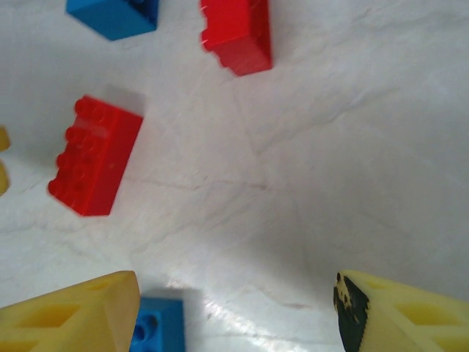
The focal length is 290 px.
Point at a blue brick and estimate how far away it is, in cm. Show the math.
Location: (116, 18)
Edges: (78, 20), (156, 20)
Size in the image = 156 - 78 = 78 px
Real size ≈ 4.3 cm
Distance from the camera = focal length * real size / size in the image = 290 * 4.3 / 78 = 16.0 cm
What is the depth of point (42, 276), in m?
0.194
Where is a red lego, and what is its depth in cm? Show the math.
Location: (101, 136)
Edges: (74, 209), (111, 105)
Size in the image = sqrt((111 - 74)^2 + (209 - 105)^2) = 110 px
Real size ≈ 6.1 cm
Distance from the camera = focal length * real size / size in the image = 290 * 6.1 / 110 = 16.1 cm
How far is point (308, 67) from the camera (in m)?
0.131
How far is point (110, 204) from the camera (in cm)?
17.1
